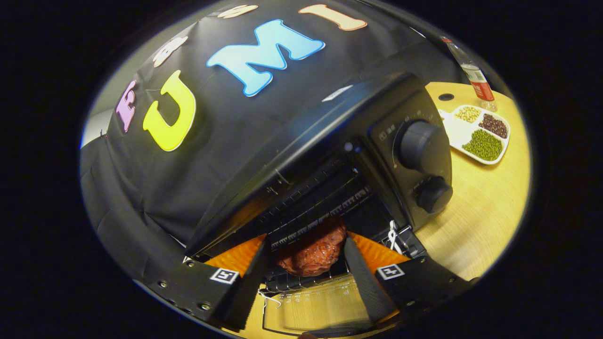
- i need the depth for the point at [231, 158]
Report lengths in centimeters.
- 43.6 centimetres
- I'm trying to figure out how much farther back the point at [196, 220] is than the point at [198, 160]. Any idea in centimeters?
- 11.4 centimetres
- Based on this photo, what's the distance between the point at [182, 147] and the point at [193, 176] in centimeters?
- 13.4 centimetres
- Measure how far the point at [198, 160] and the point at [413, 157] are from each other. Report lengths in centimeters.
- 56.1 centimetres
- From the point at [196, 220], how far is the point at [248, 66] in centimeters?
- 73.3 centimetres
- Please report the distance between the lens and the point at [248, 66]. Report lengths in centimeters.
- 32.0 centimetres
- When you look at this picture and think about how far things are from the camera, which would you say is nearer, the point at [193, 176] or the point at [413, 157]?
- The point at [413, 157]
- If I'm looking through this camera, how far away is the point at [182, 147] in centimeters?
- 40.9 centimetres
